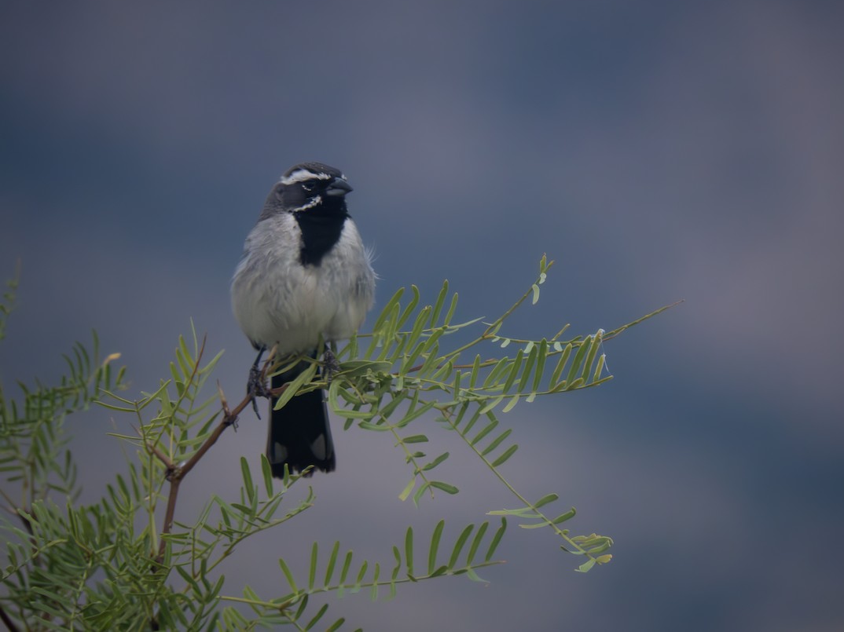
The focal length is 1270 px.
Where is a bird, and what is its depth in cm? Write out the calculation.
Location: (301, 301)
Edge pixels: (292, 471), (310, 162)
Span in the image = √((310 − 292)² + (471 − 162)²) = 310 px
True span ≈ 12.2 cm
Distance from the camera = focal length × true span ÷ span in the image = 1270 × 12.2 ÷ 310 = 50.0 cm
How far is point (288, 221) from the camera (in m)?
0.516
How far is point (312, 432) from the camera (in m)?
0.491
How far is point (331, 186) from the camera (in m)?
0.512
